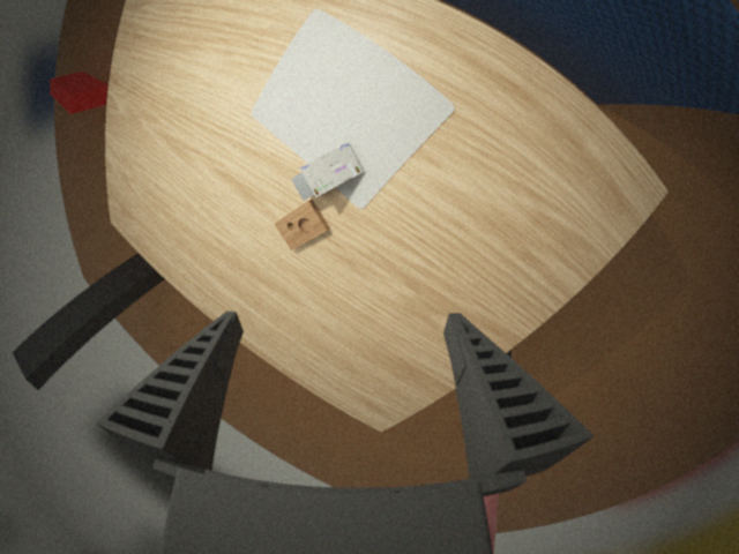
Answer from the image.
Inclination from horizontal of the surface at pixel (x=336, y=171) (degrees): 34
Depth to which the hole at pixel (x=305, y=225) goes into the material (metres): 0.01
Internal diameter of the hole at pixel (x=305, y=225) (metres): 0.03
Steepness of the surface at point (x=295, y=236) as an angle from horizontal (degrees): 1
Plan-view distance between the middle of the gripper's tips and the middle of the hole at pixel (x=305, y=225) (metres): 0.24
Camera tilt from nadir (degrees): 38
